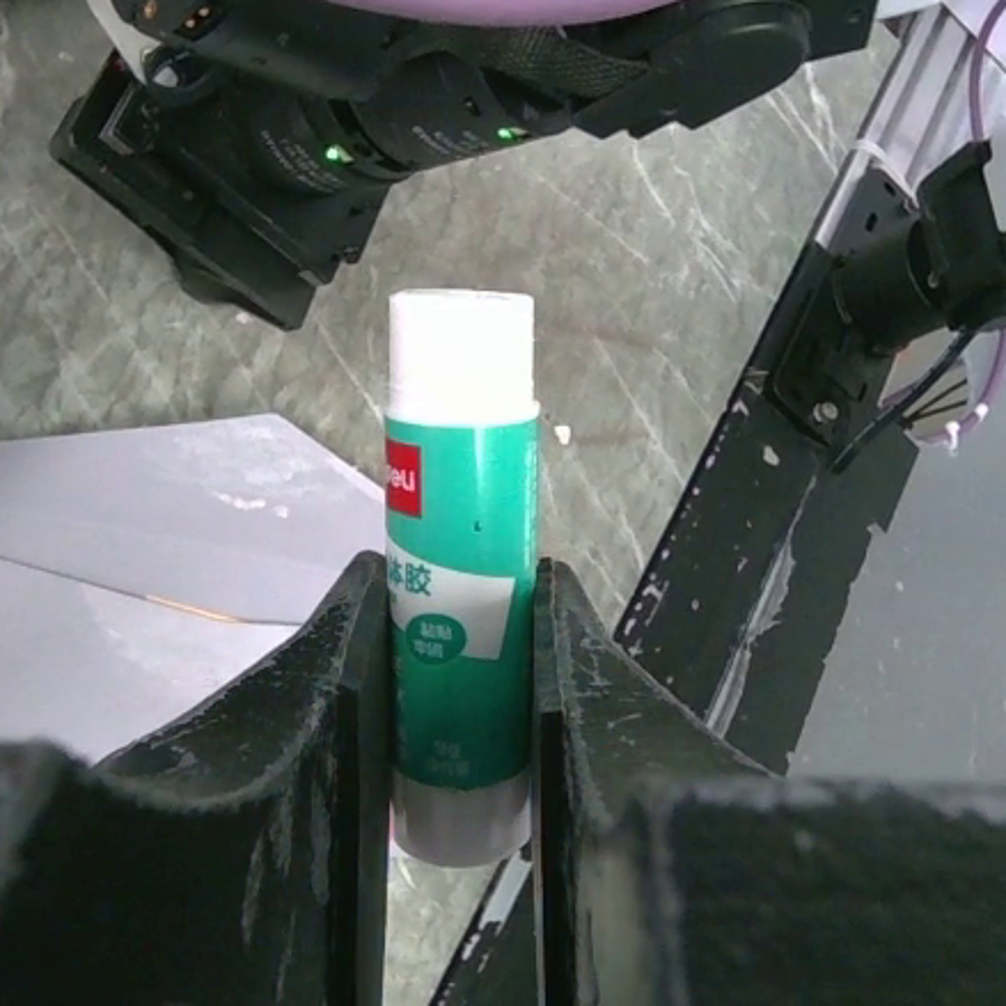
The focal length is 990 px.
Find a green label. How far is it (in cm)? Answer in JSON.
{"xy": [459, 468], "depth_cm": 11.9}
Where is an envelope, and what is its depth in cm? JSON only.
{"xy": [129, 557], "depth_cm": 37.9}
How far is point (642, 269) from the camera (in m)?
0.537
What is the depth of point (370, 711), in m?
0.108
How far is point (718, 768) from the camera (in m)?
0.076
